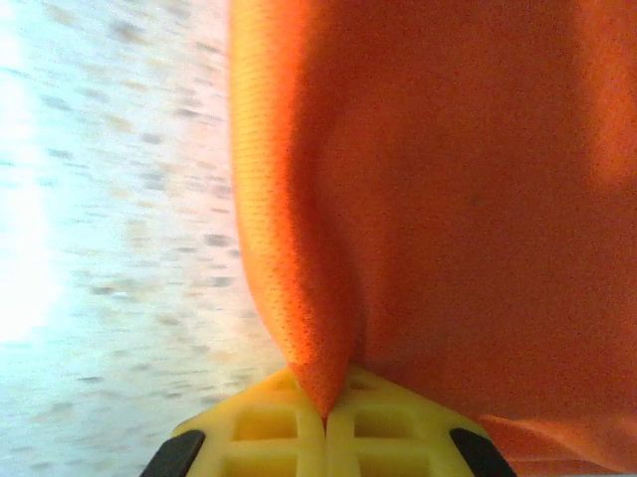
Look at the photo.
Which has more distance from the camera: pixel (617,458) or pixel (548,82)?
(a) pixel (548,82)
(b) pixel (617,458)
b

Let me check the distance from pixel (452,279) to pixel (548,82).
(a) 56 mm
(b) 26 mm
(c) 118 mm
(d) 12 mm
a

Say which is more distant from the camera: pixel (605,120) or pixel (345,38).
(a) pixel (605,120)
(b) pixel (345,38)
a

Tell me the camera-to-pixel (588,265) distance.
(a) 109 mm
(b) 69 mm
a

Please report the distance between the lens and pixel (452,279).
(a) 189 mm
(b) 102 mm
b

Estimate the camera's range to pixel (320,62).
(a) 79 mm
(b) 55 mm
a

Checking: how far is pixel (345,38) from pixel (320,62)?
8 mm

